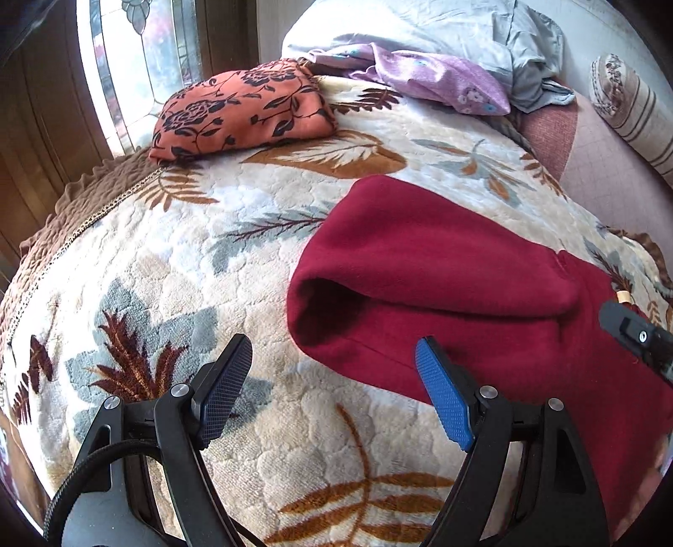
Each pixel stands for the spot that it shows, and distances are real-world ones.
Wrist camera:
Question: Length of the straight line joining pixel (425, 81) and pixel (220, 385)?
Answer: 40.7 cm.

Question: Tell me the distance from the viewpoint to pixel (333, 126).
Answer: 26.6 cm.

Question: Are the camera and pixel (516, 413) less than 3 cm apart? Answer yes or no.
Answer: No.

Question: please estimate depth for pixel (452, 193)
Answer: 23.0 cm.

Question: Now find how far pixel (228, 290) is from pixel (412, 94).
Answer: 37.0 cm.

Question: How far is pixel (412, 94) from where the picture was taken?
Answer: 30.8 cm.

Question: depth from camera for pixel (220, 385)
Answer: 7.9 cm.

Question: What distance is pixel (228, 290) from the camera at?
Answer: 16.0 cm.

